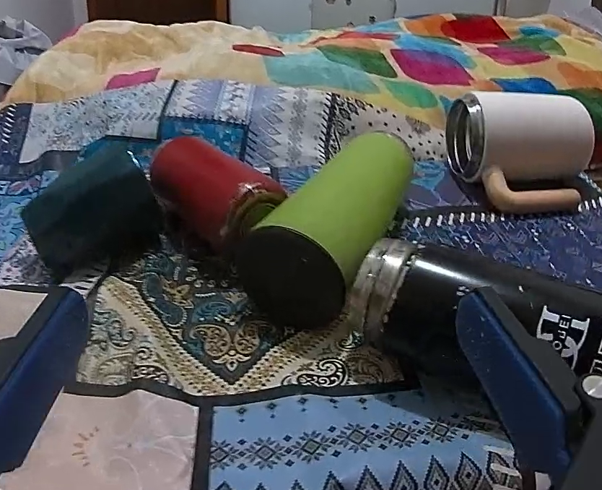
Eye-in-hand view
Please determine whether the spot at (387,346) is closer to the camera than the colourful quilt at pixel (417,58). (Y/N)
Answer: Y.
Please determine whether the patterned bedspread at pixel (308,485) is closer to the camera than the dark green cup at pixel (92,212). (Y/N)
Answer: Y.
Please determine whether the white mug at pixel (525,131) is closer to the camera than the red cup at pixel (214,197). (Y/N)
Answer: N.
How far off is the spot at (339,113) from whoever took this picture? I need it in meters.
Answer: Approximately 0.609 m.
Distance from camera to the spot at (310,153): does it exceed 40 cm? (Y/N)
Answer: Y.
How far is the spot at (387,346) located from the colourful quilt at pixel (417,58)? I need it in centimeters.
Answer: Approximately 77.6 cm.
